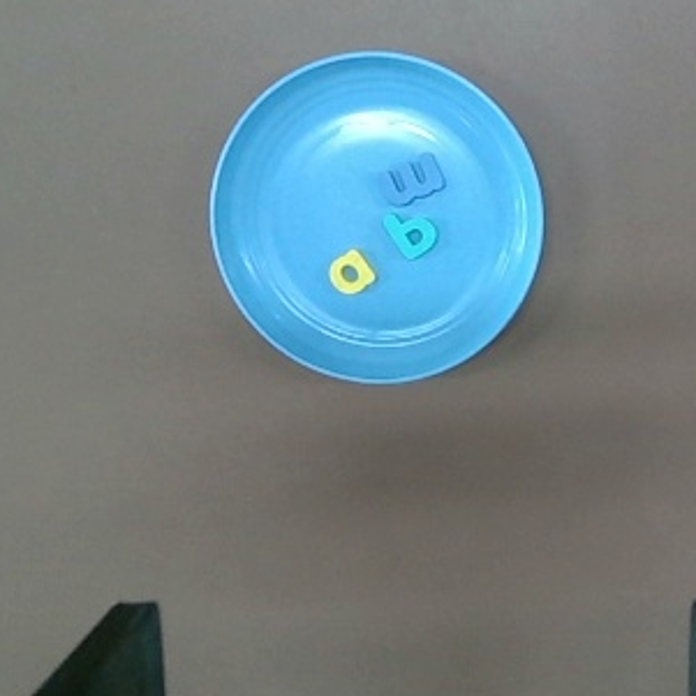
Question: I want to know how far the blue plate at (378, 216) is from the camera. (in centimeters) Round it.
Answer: 55

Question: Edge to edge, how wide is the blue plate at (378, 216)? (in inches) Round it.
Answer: 8

